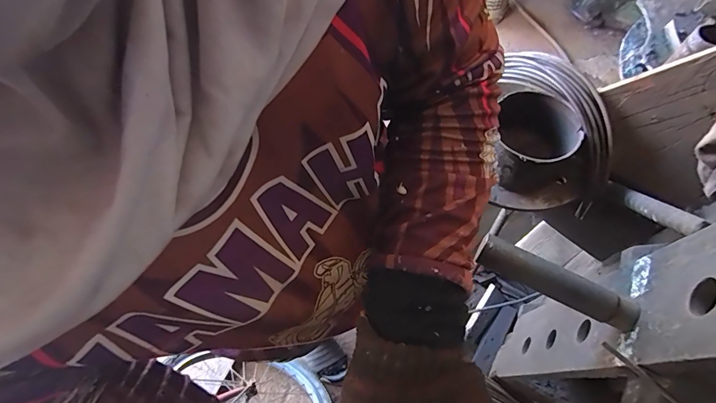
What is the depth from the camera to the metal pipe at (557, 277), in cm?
39.8
